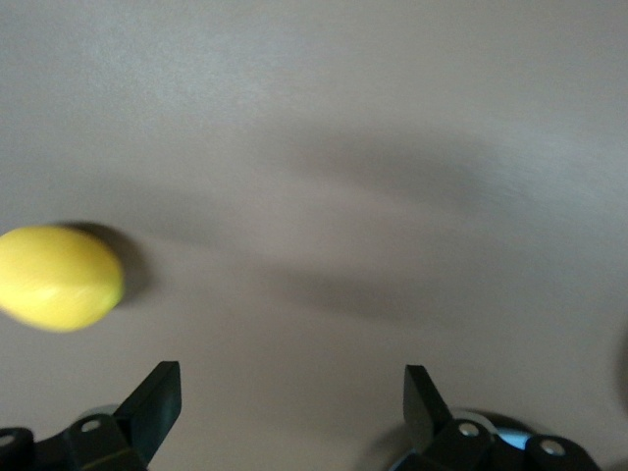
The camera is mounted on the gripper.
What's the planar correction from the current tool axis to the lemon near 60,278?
142 mm to the left and 34 mm up.
